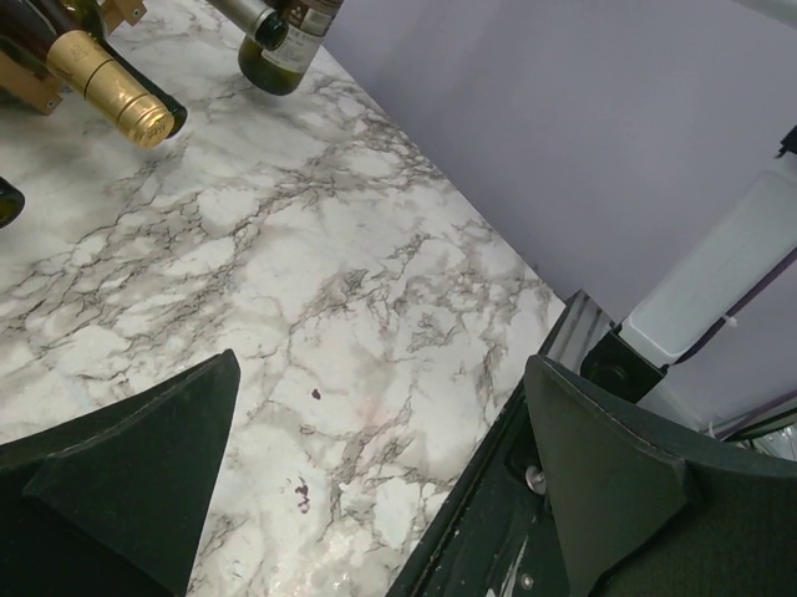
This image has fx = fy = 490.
(1) If you cut the photo in half but wanted to keep the bottle at 40,25, which half would you throw away, right or left? Answer in JSON.
Solution: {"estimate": "right"}
(2) To get closer to the bottle at 40,25, which way should the gripper slide sideways in the camera's view, right or left? Answer in JSON.
Solution: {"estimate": "left"}
